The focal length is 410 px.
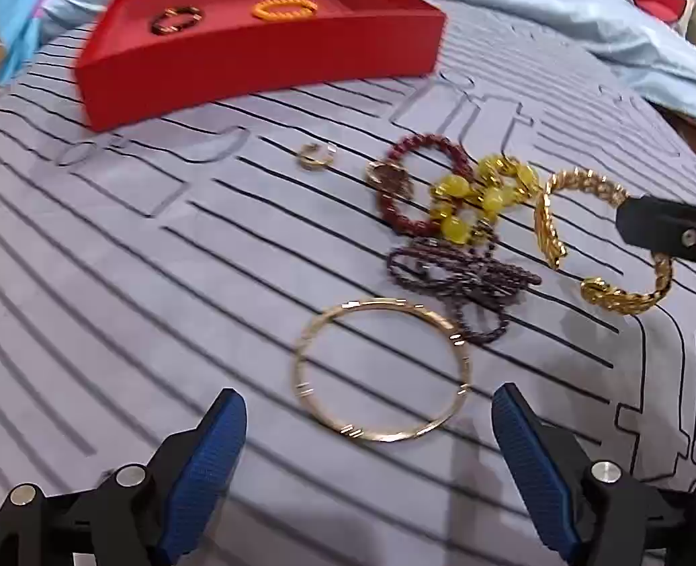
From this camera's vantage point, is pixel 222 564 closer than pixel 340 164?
Yes

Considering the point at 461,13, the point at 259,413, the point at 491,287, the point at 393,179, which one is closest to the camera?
the point at 259,413

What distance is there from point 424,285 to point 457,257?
18 millimetres

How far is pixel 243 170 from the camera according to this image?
0.648 ft

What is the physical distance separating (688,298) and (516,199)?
117 millimetres

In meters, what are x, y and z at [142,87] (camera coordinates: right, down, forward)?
(-0.122, -0.114, 0.202)

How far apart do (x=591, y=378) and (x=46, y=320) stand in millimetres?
229

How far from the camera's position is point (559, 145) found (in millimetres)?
236

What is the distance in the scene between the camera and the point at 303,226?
7.06 inches

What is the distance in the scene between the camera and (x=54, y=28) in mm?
345

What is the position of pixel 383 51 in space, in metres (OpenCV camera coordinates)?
(0.022, -0.152, 0.241)

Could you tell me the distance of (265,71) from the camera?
0.744 feet

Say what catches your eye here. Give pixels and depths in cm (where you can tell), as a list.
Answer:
- thin gold bangle (383,372)
- dark bead bracelet (176,21)
- orange bead bracelet (285,7)
- striped bedsheet (97,313): 14.6 cm

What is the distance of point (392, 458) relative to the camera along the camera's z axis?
0.125 meters

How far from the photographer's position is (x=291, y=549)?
0.346 feet

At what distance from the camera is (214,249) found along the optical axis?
6.64 inches

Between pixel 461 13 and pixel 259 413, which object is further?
pixel 461 13

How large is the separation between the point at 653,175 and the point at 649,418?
19.5cm
